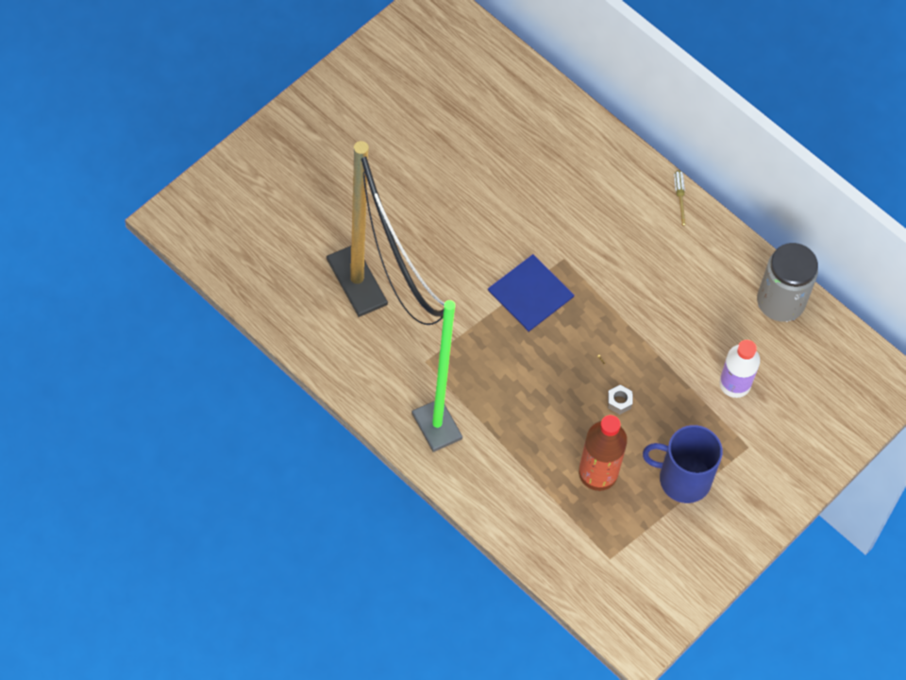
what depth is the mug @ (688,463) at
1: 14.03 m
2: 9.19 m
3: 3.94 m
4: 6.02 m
3

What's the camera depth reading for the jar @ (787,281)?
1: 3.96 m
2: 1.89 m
1

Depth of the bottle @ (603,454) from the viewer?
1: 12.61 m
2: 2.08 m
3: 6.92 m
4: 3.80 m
4

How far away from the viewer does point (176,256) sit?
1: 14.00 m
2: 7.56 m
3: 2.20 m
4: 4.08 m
4

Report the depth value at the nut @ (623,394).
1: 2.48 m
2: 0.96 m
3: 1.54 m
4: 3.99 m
4

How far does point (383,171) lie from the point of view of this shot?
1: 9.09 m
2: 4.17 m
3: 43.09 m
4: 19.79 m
2

